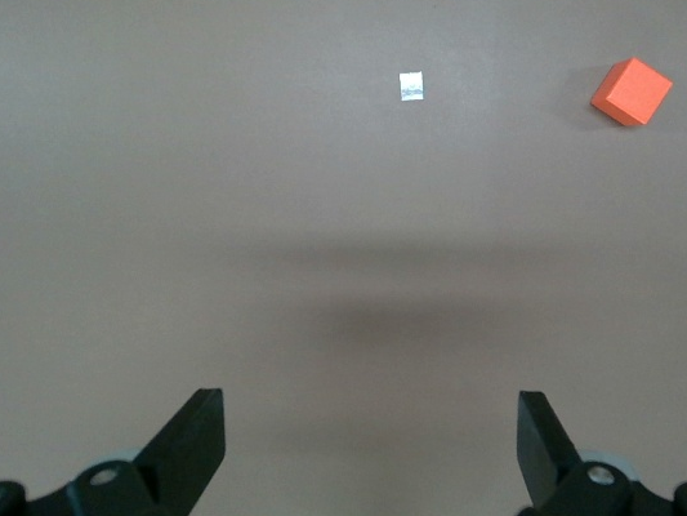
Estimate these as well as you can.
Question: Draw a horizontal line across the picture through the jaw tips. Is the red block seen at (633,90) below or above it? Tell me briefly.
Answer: In the picture, the red block seen at (633,90) is above the jaw tips.

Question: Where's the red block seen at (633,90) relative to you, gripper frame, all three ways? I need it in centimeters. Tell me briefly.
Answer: 24.0 centimetres right, 15.5 centimetres up and 34.8 centimetres forward, gripper frame.

